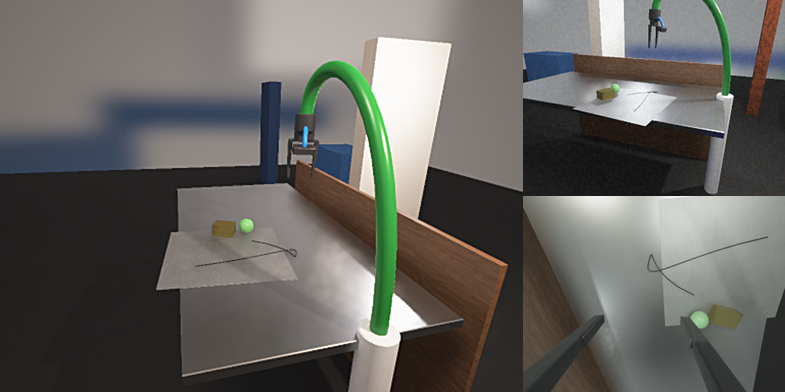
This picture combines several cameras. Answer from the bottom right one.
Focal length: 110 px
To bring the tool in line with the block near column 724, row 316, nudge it right.
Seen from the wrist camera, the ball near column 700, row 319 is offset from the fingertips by 0.154 m right.
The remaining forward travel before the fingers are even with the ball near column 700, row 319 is 0.221 m.
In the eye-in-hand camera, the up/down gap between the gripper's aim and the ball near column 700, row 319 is 0.133 m down.
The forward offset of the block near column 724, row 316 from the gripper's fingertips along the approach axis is 0.231 m.
